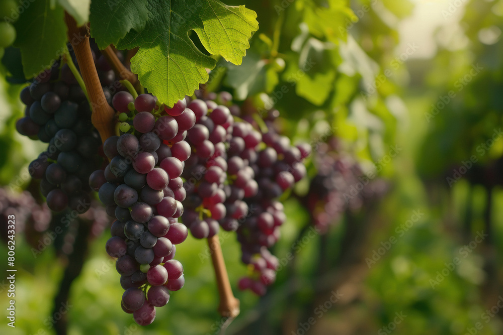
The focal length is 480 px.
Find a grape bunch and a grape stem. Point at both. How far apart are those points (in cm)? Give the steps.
Grape bunch: pixel (145, 200), depth ≈ 35.9 cm
Grape stem: pixel (90, 79), depth ≈ 36.5 cm
Offset across the image ≈ 10.1 cm
Depth offset = 36.5 - 35.9 = 0.6 cm
Distance = sqrt(offset across the image^2 + depth offset^2) = sqrt(10.1^2 + 0.6^2) = 10.1 cm
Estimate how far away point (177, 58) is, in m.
0.369
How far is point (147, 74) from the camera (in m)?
0.357
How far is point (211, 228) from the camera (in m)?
0.472
